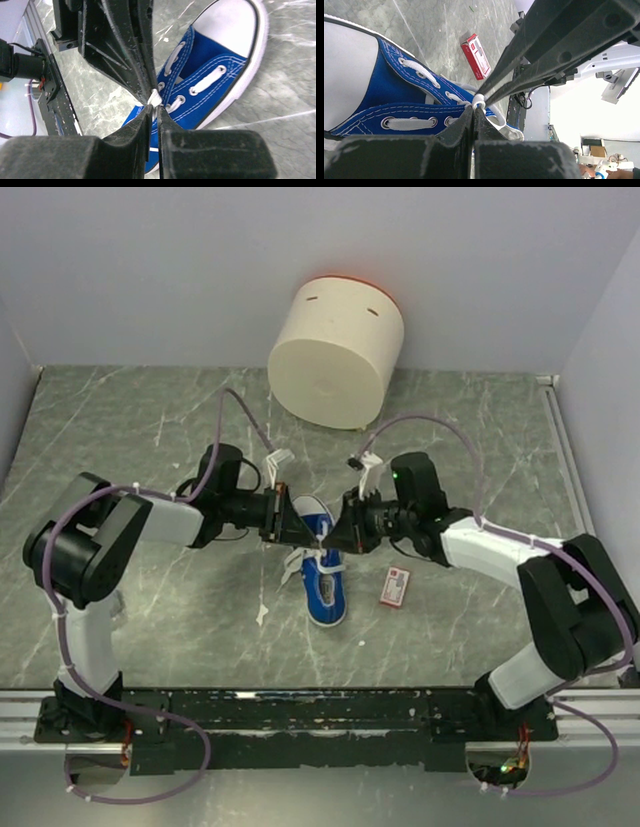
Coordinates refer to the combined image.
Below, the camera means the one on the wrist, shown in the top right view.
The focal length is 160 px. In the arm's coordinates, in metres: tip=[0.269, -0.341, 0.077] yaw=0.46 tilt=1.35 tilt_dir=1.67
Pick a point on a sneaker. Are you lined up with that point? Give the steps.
Sneaker: at (398, 89)
Where the gripper would land if it went straight down: (424, 113)
Gap right in the image ≈ -0.058 m
Gap up in the image ≈ 0.010 m
Image right, in the arm's axes = (cos(yaw), sin(yaw)) = (cos(0.46), sin(0.46)) = (0.896, 0.444)
Image up, in the arm's axes = (-sin(yaw), cos(yaw)) = (-0.444, 0.896)
Move = gap right · image right + gap up · image up = -0.058 · (0.896, 0.444) + 0.010 · (-0.444, 0.896) = (-0.056, -0.017) m
Goal = tip + move = (0.269, -0.341) + (-0.056, -0.017) = (0.213, -0.358) m
Length of the move = √((-0.056)² + (-0.017)²) = 0.059 m
Lined up (within 0.02 m)? 0.059 ≥ 0.02, so no
